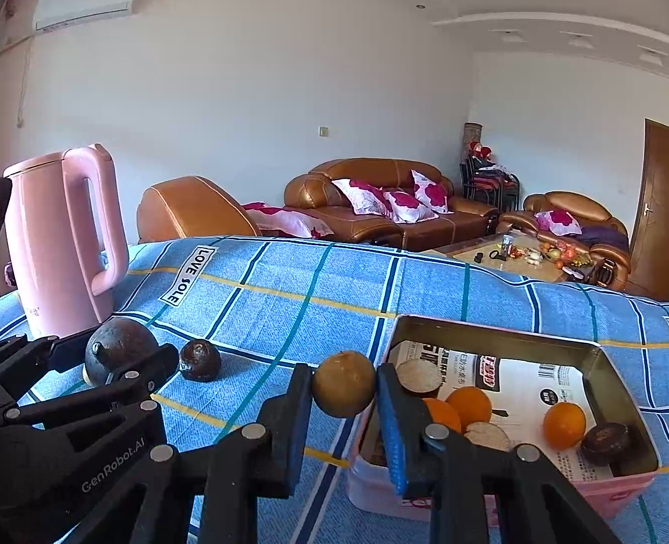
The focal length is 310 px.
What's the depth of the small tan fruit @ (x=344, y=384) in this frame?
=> ~10.7 centimeters
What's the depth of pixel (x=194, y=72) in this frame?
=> ~174.2 centimeters
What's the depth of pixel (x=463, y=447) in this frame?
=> ~6.4 centimeters
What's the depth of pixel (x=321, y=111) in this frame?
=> ~250.5 centimeters
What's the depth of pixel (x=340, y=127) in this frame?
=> ~267.4 centimeters
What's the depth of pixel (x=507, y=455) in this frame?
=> ~6.2 centimeters
